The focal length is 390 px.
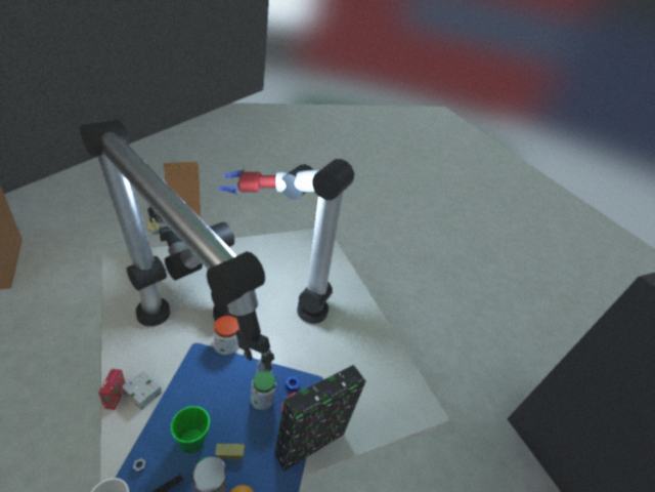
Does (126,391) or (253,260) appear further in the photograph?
(126,391)

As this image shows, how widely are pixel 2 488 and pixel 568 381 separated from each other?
245.3cm

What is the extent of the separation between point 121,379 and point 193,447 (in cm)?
28.3

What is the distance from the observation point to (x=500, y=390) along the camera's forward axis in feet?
7.662

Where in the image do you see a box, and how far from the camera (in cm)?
[317, 416], 90.4 cm

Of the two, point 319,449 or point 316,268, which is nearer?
point 319,449

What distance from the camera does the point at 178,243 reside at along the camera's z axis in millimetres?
1316

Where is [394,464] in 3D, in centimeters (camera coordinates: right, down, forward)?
(32.4, 105.7, 189.9)

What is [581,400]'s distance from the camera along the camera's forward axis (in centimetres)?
176.8

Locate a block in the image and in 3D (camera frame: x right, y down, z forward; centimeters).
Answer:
[229, 451], at (-25.0, 52.6, 100.6)

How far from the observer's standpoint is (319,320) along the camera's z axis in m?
1.395

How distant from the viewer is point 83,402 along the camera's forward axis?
6.164 feet

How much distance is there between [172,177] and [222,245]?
2069 mm

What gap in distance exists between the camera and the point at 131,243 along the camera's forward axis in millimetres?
1115

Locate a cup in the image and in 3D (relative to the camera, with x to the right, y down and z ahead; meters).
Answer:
[190, 428], at (-0.365, 0.488, 1.048)

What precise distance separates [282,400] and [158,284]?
1.718ft

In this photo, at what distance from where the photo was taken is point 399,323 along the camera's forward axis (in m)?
2.606

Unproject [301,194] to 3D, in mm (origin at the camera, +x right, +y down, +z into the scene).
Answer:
(-84, -167, 1270)

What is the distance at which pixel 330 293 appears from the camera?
1387mm

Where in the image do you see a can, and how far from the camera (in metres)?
(210,476), 0.879 metres

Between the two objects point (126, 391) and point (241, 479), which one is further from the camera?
point (126, 391)
